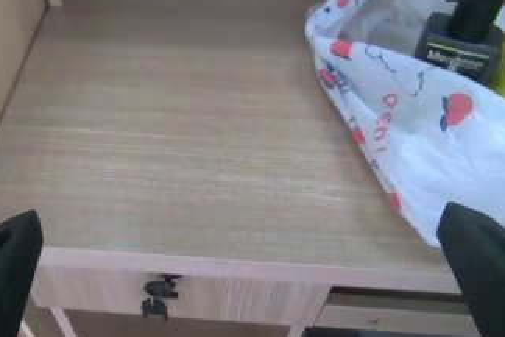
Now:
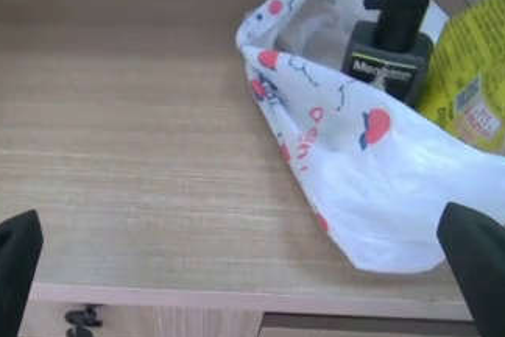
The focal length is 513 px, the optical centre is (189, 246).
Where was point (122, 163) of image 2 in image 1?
[198, 144]
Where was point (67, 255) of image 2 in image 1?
[153, 227]
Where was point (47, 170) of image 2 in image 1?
[128, 149]
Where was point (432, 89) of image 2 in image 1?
[501, 79]
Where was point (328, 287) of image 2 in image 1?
[400, 263]
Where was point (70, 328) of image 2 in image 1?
[148, 299]
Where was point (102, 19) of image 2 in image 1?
[169, 10]
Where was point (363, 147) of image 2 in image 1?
[444, 129]
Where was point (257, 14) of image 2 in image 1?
[326, 7]
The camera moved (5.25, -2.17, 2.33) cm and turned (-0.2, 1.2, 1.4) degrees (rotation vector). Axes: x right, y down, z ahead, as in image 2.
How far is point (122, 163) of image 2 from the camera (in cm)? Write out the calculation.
Match in image 1: (198, 144)
Lens distortion: small
With the camera's turn undone = (198, 144) rotated by (0.2, -1.2, -1.4) degrees = (185, 142)
Shift in x = 185 − 122 = 63 px
Pixels from centre = 185 − 189 = -4 px
Depth = (focal length × move right − pixels from centre × move ahead) ÷ shift = (513 × 5.25 − (-4) × 2.33) ÷ 63 = (2693.25 − (-9.32)) ÷ 63 = 2702.57 ÷ 63 = 42.9 cm
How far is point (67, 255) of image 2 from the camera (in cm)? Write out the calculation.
Match in image 1: (153, 227)
Lens distortion: small
With the camera's turn undone = (153, 227) rotated by (0.2, -1.2, -1.4) degrees = (142, 226)
Shift in x = 142 − 67 = 75 px
Pixels from centre = 142 − 189 = -47 px
Depth = (focal length × move right − pixels from centre × move ahead) ÷ shift = (513 × 5.25 − (-47) × 2.33) ÷ 75 = (2693.25 − (-109.51)) ÷ 75 = 2802.76 ÷ 75 = 37.4 cm
